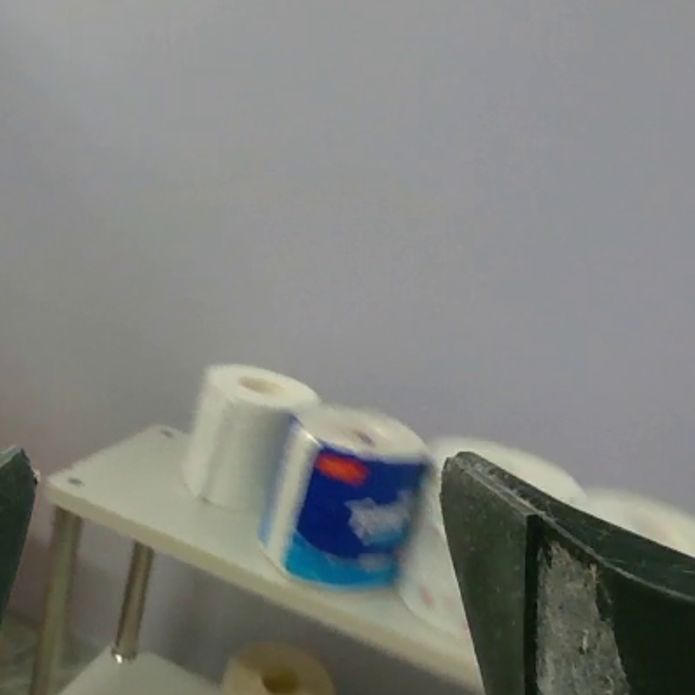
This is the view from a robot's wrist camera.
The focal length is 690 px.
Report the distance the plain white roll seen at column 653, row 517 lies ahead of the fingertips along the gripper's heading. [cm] 15.1 centimeters.
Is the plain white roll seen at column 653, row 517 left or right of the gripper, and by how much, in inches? Right by 11.0 inches.
